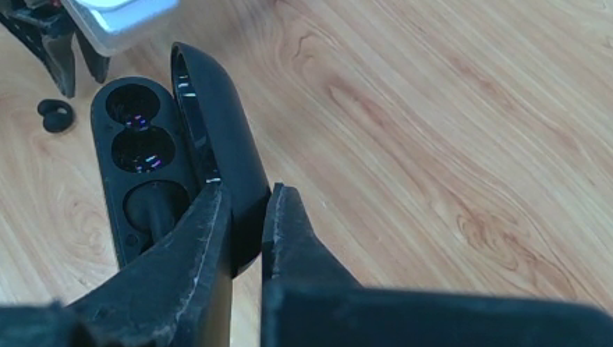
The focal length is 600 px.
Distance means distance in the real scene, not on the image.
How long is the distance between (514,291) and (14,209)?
0.327 metres

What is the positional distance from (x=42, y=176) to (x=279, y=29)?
7.85 inches

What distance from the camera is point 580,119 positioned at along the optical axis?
42.0 centimetres

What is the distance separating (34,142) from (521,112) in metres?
0.342

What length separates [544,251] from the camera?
39.0cm

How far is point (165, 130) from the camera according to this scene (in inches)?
5.98

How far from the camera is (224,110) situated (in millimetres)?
144

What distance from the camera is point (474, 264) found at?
38.7cm

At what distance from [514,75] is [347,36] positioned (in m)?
0.122

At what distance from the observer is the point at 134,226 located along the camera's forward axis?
0.144 m

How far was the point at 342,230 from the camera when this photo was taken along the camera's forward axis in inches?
15.46

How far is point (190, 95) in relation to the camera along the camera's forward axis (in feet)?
0.482

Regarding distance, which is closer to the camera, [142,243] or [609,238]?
[142,243]

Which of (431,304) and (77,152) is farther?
(77,152)

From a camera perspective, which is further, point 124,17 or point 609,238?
point 609,238

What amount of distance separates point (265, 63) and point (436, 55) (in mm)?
125

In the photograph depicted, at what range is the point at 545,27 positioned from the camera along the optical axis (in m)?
0.444

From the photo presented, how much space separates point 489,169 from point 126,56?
0.888 ft

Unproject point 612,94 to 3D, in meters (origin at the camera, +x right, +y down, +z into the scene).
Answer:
(0.213, -0.056, 0.427)

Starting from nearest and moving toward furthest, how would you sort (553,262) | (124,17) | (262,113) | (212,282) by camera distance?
1. (212,282)
2. (124,17)
3. (553,262)
4. (262,113)

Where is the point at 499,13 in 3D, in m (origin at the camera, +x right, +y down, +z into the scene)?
(0.144, -0.120, 0.449)

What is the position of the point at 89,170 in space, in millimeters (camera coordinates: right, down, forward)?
(-149, -2, 403)

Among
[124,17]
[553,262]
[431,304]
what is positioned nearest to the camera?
[431,304]
